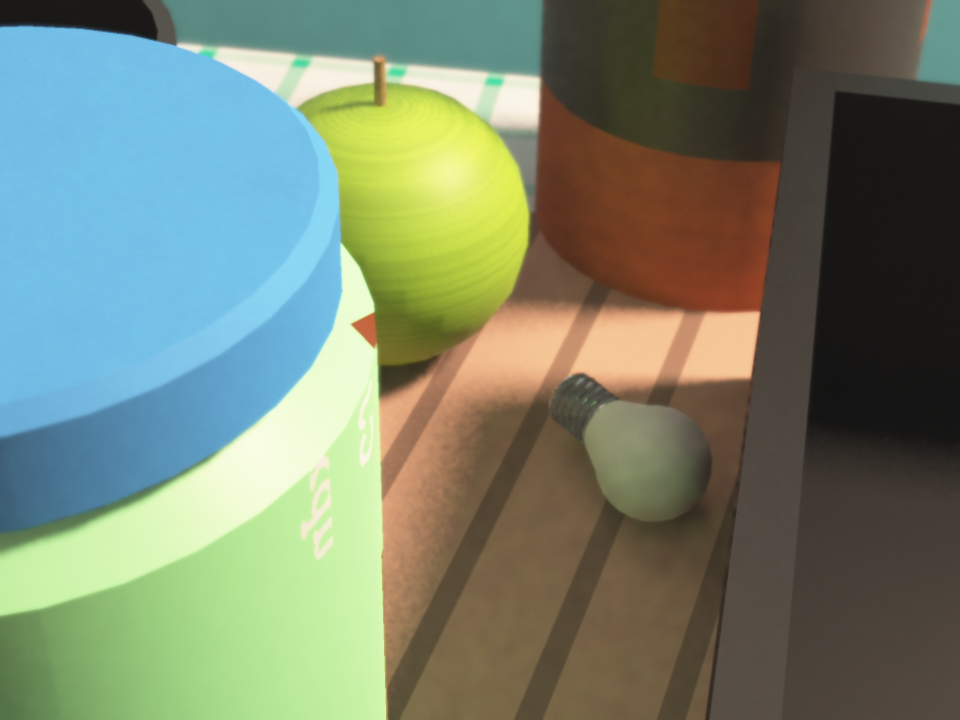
Estimate the distance that separates the bulb at (635, 449) and the spot at (82, 401). [inches]
Answer:
Close to 6.9 inches.
Estimate the distance that separates the spot at (91, 107) and the spot at (595, 164). [inches]
Answer:
Close to 7.8 inches.
Estimate the distance that separates the spot at (828, 555) and the spot at (146, 638). [inches]
Answer:
Close to 7.1 inches.
Estimate the distance that separates the spot at (198, 597) and the spot at (883, 440). [inches]
Answer:
Close to 8.2 inches.
Report the depth value at the bulb at (635, 449). [inches]
Answer:
Looks like 12.2 inches.
How far off is the spot at (82, 401) from whoever took this picture? [inches]
Answer:
It's about 5.8 inches away.
Estimate how far from the lens the spot at (828, 555) is. [inches]
Answer:
It's roughly 12.3 inches from the lens.
